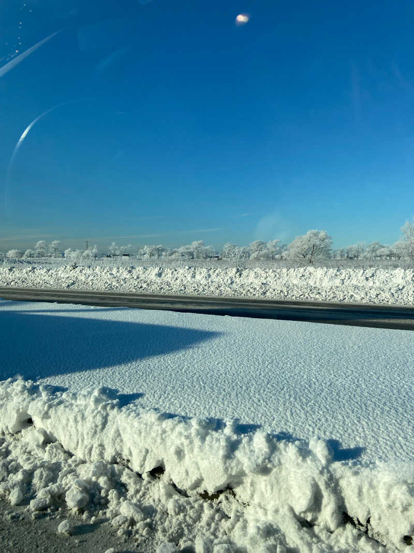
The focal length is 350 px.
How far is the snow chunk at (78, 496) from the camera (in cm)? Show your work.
Endpoints: (75, 484), (75, 511)
Real size ≈ 17.5 cm
Apparent size = 511 - 484 = 27 px
Depth = focal length × real size / apparent size = 350 × 17.5 / 27 = 226.9 cm
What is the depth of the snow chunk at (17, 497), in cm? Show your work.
Endpoints: (16, 487), (16, 505)
Real size ≈ 12.9 cm
Apparent size = 505 - 487 = 18 px
Depth = focal length × real size / apparent size = 350 × 12.9 / 18 = 250.8 cm
